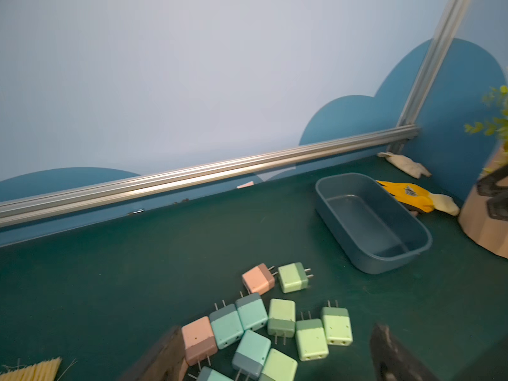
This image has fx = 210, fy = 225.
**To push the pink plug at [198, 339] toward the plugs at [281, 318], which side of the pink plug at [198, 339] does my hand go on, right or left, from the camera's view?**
left

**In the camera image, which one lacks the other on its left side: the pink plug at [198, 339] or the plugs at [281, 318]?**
the pink plug

